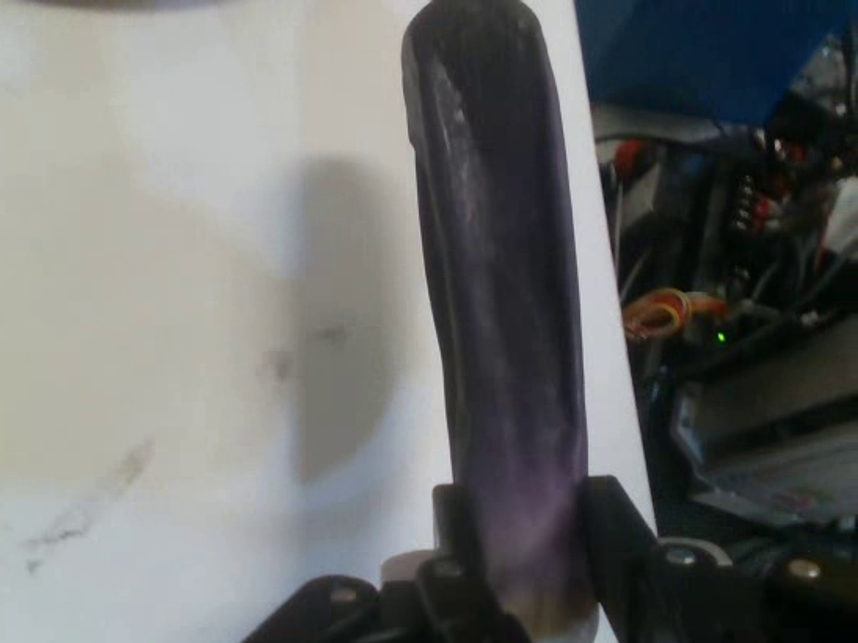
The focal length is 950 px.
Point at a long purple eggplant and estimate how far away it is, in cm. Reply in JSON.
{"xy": [479, 82], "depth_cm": 18.5}
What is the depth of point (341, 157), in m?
0.335
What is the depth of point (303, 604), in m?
0.132
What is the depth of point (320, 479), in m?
0.301
